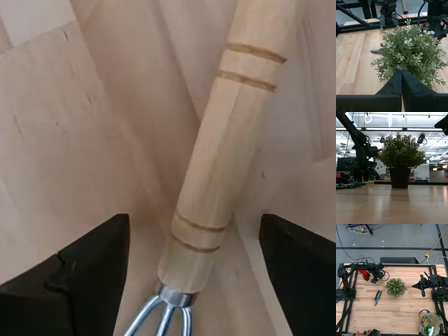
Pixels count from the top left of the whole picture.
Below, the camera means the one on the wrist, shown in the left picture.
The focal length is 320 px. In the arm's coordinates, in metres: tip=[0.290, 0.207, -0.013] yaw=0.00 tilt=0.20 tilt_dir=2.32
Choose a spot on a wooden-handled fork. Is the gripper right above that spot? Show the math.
Wooden-handled fork: pixel (216, 182)
Spot straight below the gripper: (198, 231)
Offset right in the image: about 0.006 m
Offset up in the image: about 0.020 m
Image right, in the arm's axes = (cos(yaw), sin(yaw)) = (cos(0.00), sin(0.00)) = (1.000, 0.000)
Image up, in the arm's axes = (-sin(yaw), cos(yaw)) = (0.000, 1.000)
Move = offset right * image right + offset up * image up = 0.006 * (1.000, 0.000) + 0.020 * (0.000, 1.000) = (0.006, 0.020) m
Target = tip + move = (0.290, 0.207) + (0.006, 0.020) = (0.296, 0.227) m
Length of the move = sqrt(0.006^2 + 0.020^2) = 0.021 m
Lined up (within 0.02 m)? 0.021 >= 0.02, so no
